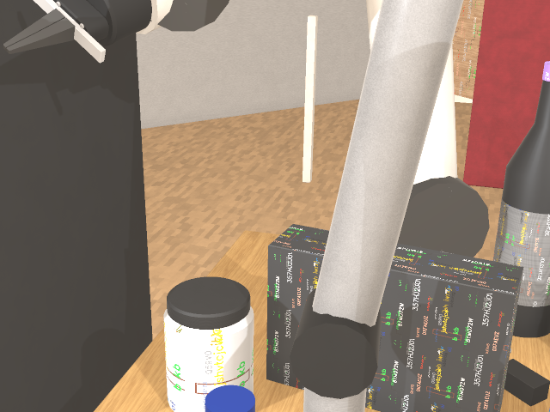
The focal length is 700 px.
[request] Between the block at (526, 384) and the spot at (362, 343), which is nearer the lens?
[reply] the spot at (362, 343)
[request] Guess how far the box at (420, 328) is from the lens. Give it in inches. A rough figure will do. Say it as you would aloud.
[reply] twenty-four inches
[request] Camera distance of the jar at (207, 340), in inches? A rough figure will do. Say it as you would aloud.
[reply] twenty-four inches
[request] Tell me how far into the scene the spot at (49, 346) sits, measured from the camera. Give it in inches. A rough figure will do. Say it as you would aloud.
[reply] thirty-five inches
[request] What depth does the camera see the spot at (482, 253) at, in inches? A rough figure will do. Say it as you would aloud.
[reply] one hundred one inches
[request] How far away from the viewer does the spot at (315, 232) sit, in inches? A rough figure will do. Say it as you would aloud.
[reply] twenty-seven inches
